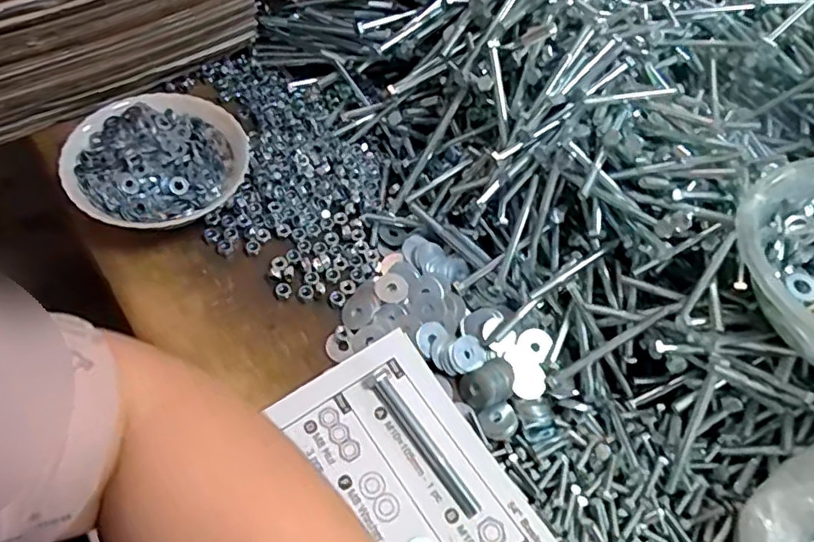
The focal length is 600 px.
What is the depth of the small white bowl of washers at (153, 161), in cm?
51.4
